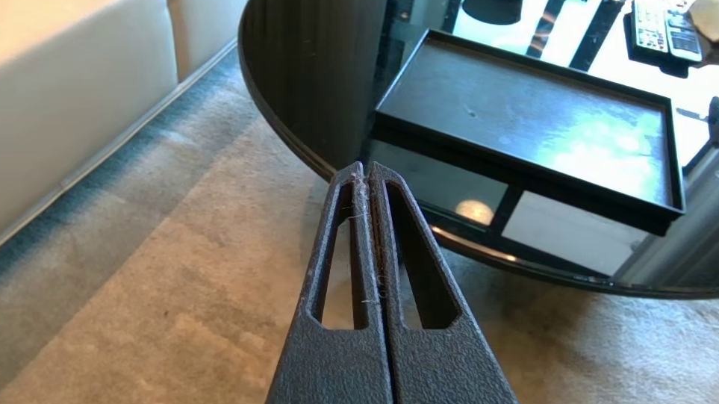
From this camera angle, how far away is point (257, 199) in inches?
42.75

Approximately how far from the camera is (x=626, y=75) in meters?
0.766

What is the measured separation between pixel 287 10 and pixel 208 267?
50.3cm

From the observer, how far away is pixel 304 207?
1083 millimetres

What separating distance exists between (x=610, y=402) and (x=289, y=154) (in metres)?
0.832

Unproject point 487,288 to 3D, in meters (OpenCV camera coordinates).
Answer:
(0.255, 0.174, 0.993)

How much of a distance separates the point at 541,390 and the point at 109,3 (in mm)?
1011

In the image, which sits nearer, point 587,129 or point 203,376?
point 587,129

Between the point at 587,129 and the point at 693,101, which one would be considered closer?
the point at 587,129

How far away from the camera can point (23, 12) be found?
73.1cm

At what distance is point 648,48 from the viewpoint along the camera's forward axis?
0.814 metres

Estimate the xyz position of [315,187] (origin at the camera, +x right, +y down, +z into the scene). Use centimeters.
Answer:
(-10.3, -3.4, 112.0)

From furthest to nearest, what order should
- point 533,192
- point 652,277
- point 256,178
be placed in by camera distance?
1. point 256,178
2. point 533,192
3. point 652,277

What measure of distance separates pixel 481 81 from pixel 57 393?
0.807 metres

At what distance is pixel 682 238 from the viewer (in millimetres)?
535

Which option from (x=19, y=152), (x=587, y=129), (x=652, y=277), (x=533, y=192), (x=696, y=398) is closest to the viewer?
(x=652, y=277)

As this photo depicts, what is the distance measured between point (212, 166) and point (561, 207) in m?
0.834

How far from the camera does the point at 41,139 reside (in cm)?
75.9

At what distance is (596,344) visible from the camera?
3.066ft

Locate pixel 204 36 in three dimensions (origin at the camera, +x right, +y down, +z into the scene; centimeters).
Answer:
(-37.2, -39.7, 114.1)

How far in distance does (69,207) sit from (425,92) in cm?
81.4

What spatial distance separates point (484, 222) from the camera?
1.684 ft

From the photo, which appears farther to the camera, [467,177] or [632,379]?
[632,379]
